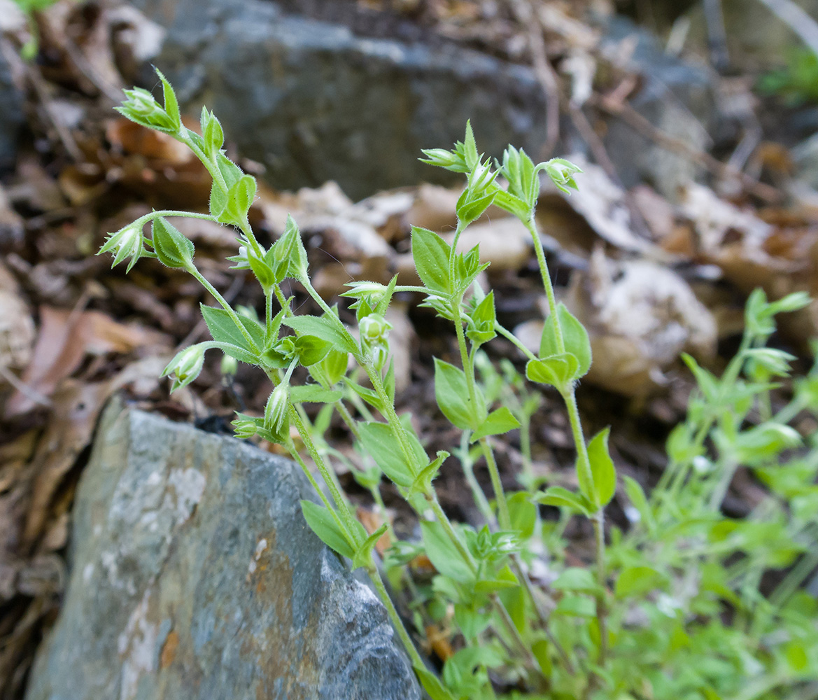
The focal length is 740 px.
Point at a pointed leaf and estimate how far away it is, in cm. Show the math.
Position in the image: (602, 468)
Endpoints: (599, 432), (604, 505)
Apparent size = √((604 − 599)² + (505 − 432)²) = 73 px
Physical size ≈ 1.6 cm
Depth = focal length × physical size ÷ apparent size = 740 × 1.6 ÷ 73 = 16.2 cm
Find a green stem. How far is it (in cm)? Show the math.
Position in the image: (324, 472)
Endpoints: (291, 405), (360, 543)
Apparent size = √((360 − 291)² + (543 − 405)²) = 154 px
Physical size ≈ 2.9 cm
Depth = focal length × physical size ÷ apparent size = 740 × 2.9 ÷ 154 = 13.9 cm
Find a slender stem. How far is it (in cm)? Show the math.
Position in the image: (600, 583)
Endpoints: (600, 507), (604, 666)
Apparent size = √((604 − 600)² + (666 − 507)²) = 159 px
Physical size ≈ 3.6 cm
Depth = focal length × physical size ÷ apparent size = 740 × 3.6 ÷ 159 = 16.8 cm
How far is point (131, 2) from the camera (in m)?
0.362
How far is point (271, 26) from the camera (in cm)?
35.3
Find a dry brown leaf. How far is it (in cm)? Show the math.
Position in the image: (72, 348)
Endpoints: (6, 403), (139, 326)
Apparent size = √((139 − 6)² + (403 − 326)²) = 154 px
Physical size ≈ 5.2 cm
Depth = focal length × physical size ÷ apparent size = 740 × 5.2 ÷ 154 = 25.0 cm
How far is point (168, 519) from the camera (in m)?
0.182
